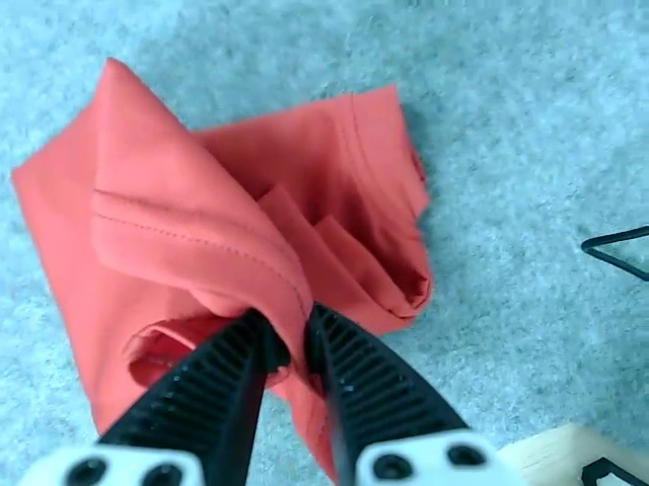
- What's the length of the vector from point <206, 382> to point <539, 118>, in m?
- 0.197 meters
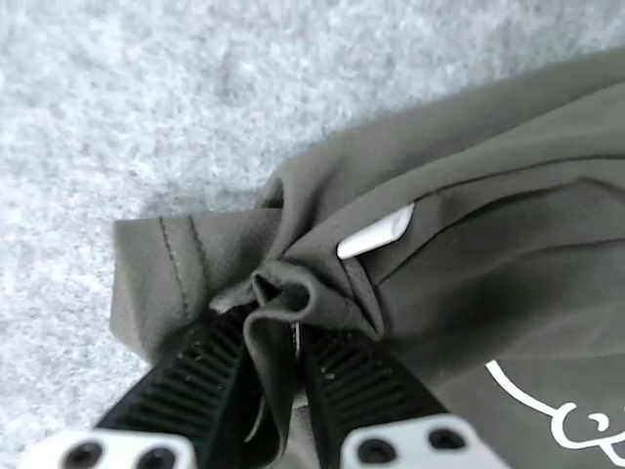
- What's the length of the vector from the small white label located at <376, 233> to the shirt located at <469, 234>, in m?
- 0.030 meters
